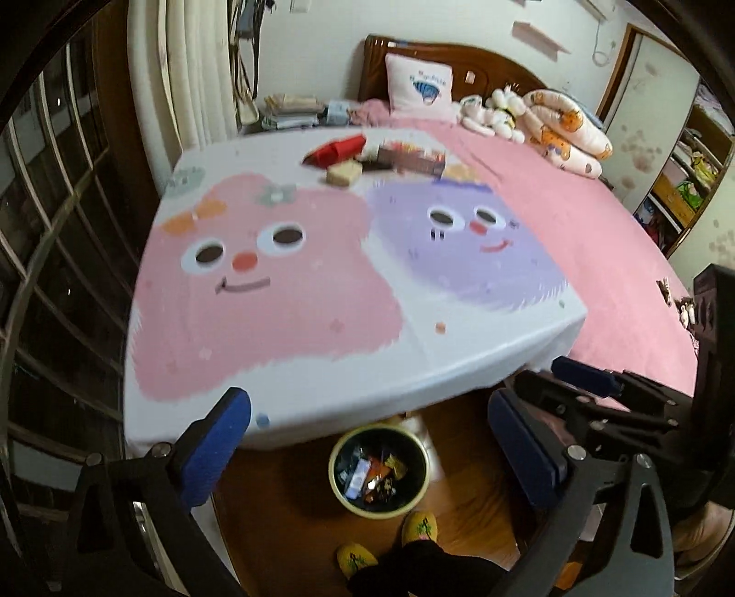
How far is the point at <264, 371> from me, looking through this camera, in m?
0.261
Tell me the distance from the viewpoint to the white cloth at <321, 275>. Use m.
0.337
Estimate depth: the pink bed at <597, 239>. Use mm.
817
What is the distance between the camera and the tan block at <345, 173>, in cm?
43.9
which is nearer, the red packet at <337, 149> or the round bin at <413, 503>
red packet
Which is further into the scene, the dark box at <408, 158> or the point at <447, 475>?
point at <447, 475>
